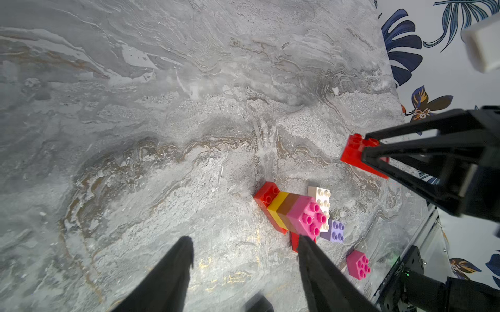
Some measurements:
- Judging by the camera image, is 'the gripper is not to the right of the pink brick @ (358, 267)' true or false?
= true
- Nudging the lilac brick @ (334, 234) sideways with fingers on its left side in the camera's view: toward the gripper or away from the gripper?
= away from the gripper
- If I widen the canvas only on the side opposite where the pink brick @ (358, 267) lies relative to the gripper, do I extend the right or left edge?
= left
